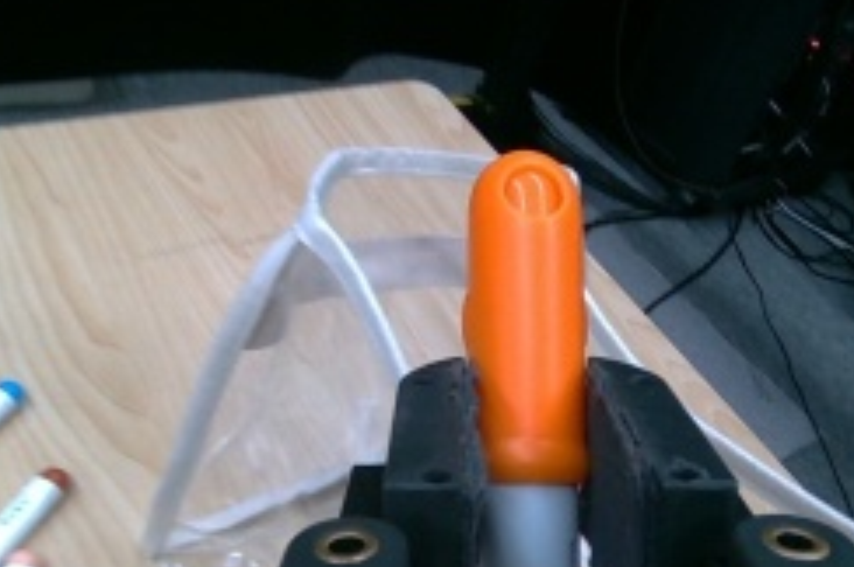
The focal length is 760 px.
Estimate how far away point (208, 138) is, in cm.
57.0
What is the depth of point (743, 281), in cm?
175.5
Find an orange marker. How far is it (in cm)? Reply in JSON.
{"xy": [523, 320], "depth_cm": 11.5}
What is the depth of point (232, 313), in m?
0.26
